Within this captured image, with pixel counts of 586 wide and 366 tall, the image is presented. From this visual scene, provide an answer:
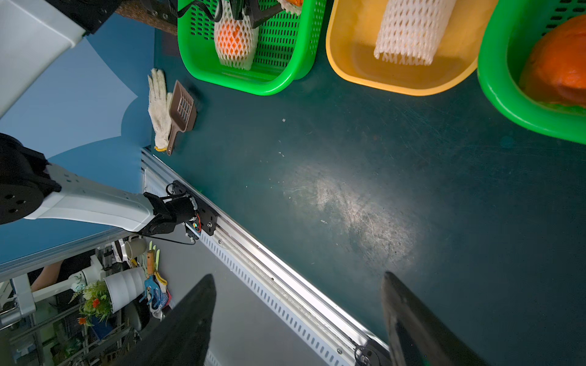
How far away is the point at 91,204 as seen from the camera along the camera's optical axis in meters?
0.359

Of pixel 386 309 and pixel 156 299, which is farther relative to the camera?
pixel 156 299

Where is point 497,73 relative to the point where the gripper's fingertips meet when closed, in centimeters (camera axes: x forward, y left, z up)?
(6.7, -16.1, 12.4)

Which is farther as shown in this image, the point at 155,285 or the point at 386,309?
the point at 155,285

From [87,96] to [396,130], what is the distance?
776 mm

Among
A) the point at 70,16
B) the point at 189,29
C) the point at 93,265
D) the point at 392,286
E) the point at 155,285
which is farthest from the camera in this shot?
the point at 93,265

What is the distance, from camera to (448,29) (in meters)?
0.242

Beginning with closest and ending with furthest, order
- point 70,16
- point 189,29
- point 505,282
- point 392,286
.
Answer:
point 392,286, point 70,16, point 505,282, point 189,29

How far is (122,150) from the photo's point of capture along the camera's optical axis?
0.685 metres

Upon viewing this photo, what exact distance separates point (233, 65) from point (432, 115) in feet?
1.065

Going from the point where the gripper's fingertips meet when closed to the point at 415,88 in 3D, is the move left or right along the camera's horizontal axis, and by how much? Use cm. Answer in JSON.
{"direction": "right", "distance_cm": 12.8}

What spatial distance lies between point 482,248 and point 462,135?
135 mm

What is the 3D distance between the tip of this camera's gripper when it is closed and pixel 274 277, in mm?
410

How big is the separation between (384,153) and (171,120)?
0.540 meters

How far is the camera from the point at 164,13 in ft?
1.495

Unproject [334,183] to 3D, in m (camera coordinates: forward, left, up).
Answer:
(0.352, -0.071, -0.017)

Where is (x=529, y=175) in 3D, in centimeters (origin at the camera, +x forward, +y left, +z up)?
(22.7, -26.1, -0.4)

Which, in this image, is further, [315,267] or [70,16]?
[315,267]

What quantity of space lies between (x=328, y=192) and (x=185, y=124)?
16.68 inches

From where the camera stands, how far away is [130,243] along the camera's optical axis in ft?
2.614

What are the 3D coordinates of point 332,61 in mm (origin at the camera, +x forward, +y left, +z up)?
(256, -49, 129)

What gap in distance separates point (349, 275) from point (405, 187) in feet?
0.572

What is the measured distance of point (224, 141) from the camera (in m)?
0.489

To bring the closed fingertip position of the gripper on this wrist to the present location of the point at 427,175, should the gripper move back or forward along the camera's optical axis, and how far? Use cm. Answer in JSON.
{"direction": "forward", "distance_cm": 18.3}

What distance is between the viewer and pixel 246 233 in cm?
49.3

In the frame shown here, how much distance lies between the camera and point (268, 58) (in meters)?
0.383

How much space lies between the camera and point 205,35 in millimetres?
382
